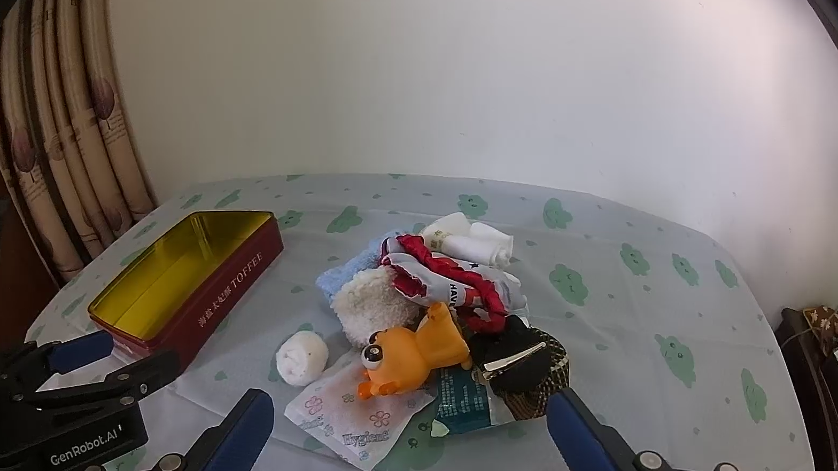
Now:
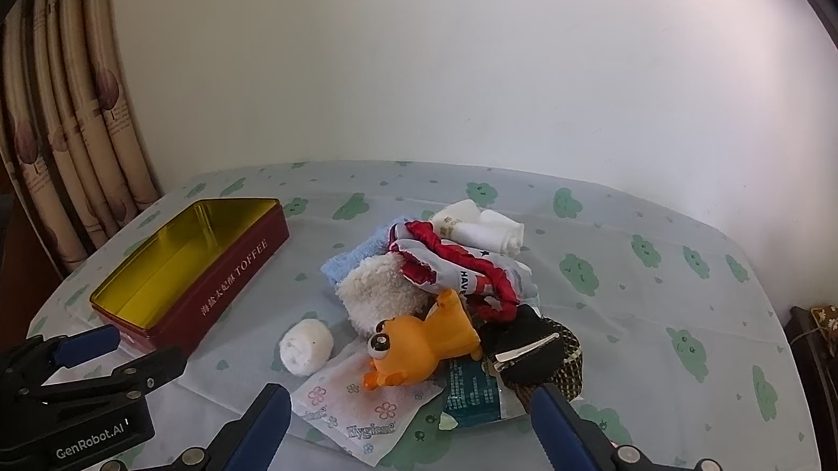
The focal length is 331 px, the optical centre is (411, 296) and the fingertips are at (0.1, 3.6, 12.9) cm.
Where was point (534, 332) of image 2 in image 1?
[522, 342]
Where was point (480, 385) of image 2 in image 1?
[470, 393]
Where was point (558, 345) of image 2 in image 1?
[545, 354]
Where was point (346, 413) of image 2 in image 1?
[341, 422]
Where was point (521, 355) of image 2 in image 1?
[509, 364]
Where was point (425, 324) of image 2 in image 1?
[416, 335]
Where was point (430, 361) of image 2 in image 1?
[422, 370]
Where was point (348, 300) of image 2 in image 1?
[342, 312]
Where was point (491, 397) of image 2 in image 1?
[481, 405]
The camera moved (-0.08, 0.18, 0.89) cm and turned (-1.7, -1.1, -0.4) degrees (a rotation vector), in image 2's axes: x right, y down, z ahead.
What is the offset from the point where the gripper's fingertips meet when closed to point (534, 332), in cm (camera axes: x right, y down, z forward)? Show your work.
Same point in image 1: (522, 342)
Lens distortion: small
Corrected for the turn = (522, 342) rotated by (1.7, 1.1, 0.4) degrees = (528, 333)
Disparity in x = 528 − 534 = -6 px, too small to triangulate
Depth by eye ≈ 19.5 cm
Right of the camera ≈ 7.7 cm
Down from the camera ≈ 2.2 cm
Offset = (right, down, depth) − fingertips = (7.7, 2.2, 19.5) − (0.1, 3.6, 12.9) = (7.6, -1.4, 6.6) cm
Between the fingers? no
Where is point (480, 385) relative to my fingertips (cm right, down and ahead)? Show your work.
Same point in image 1: (470, 393)
Lens distortion: small
Corrected for the turn = (470, 393) rotated by (1.7, 1.1, 0.4) degrees = (475, 383)
Disparity in x = 475 − 480 = -5 px, too small to triangulate
Depth by eye ≈ 20.3 cm
Right of the camera ≈ 4.4 cm
Down from the camera ≈ 5.7 cm
Offset = (right, down, depth) − fingertips = (4.4, 5.7, 20.3) − (0.1, 3.6, 12.9) = (4.3, 2.1, 7.4) cm
Between the fingers? no
